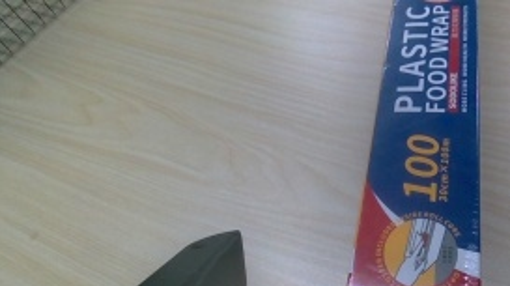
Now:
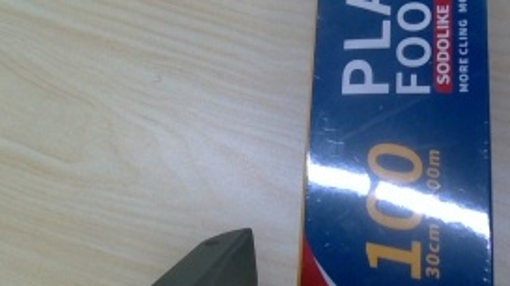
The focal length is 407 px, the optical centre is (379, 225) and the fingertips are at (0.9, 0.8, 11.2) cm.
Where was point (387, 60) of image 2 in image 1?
[421, 97]
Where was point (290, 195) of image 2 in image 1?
[347, 195]
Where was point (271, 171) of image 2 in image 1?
[336, 181]
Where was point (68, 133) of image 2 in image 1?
[202, 155]
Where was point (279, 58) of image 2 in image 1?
[349, 118]
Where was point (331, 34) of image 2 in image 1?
[390, 84]
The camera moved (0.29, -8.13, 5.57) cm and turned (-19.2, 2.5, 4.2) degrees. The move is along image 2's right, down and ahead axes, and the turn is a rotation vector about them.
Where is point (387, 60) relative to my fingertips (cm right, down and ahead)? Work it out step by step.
In image 1: (421, 97)
Lens distortion: small
Corrected for the turn = (421, 97) rotated by (19.2, -2.5, -4.2) degrees = (392, -80)
Shift in y = -80 - 60 = -140 px
Pixels from centre = -80 - 225 = -305 px
Depth = (focal length * move down - pixels from centre * move ahead) / shift = (407 * (-8.13) - (-305) * 5.57) / (-140) = (-3308.91 - (-1698.85)) / (-140) = -1610.06 / (-140) = 11.5 cm
Right of the camera = (x - centre x) * depth / focal length = (387 - 379) * 11.5 / 407 = 0.2 cm
Down from the camera = (y - centre y) * depth / focal length = (60 - 225) * 11.5 / 407 = -4.7 cm
Offset = (right, down, depth) - fingertips = (0.2, -4.7, 11.5) - (0.9, 0.8, 11.2) = (-0.7, -5.5, 0.3) cm
Between the fingers? no
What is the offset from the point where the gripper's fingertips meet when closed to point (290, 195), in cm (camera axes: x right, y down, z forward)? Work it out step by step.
In image 1: (347, 195)
Lens distortion: small
Corrected for the turn = (347, 195) rotated by (19.2, -2.5, -4.2) degrees = (318, 52)
Shift in y = 52 - 195 = -143 px
Pixels from centre = 52 - 225 = -173 px
Depth = (focal length * move down - pixels from centre * move ahead) / shift = (407 * (-8.13) - (-173) * 5.57) / (-143) = (-3308.91 - (-963.61)) / (-143) = -2345.3 / (-143) = 16.4 cm
Right of the camera = (x - centre x) * depth / focal length = (290 - 379) * 16.4 / 407 = -3.6 cm
Down from the camera = (y - centre y) * depth / focal length = (195 - 225) * 16.4 / 407 = -1.2 cm
Offset = (right, down, depth) - fingertips = (-3.6, -1.2, 16.4) - (0.9, 0.8, 11.2) = (-4.5, -2.0, 5.2) cm
Between the fingers? no
